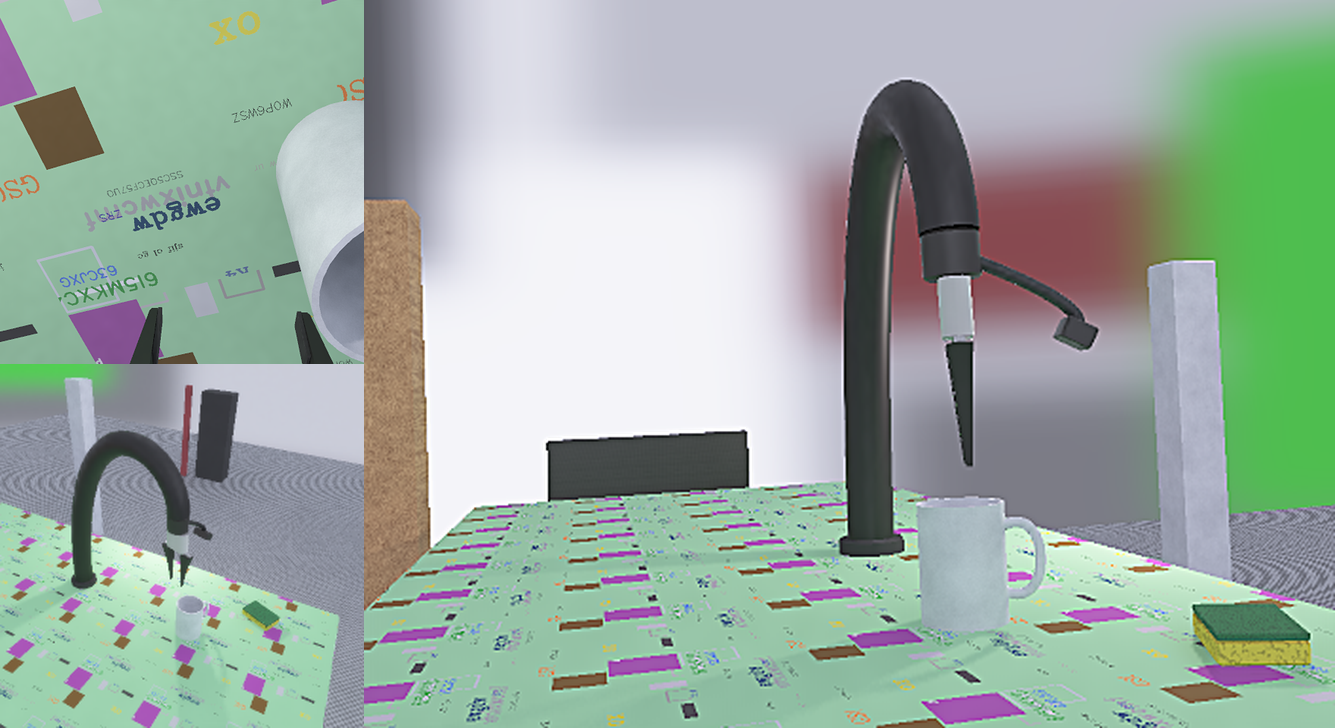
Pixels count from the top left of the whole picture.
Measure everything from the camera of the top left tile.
[INFO] farthest of the point at (359, 17) and the mug at (356, 190): the point at (359, 17)
[INFO] the point at (358, 237) → the mug at (356, 190) length: 106 millimeters
[INFO] depth at the point at (144, 93): 266 millimeters
[INFO] straight-line distance the point at (208, 83) to the point at (108, 164): 78 millimeters
[INFO] estimated 3D distance, the point at (144, 93) to the point at (17, 91): 71 millimeters
[INFO] estimated depth of the point at (358, 237): 281 millimeters
[INFO] the point at (17, 91) camera distance: 270 millimeters
[INFO] the point at (208, 83) depth from viewpoint: 262 millimeters
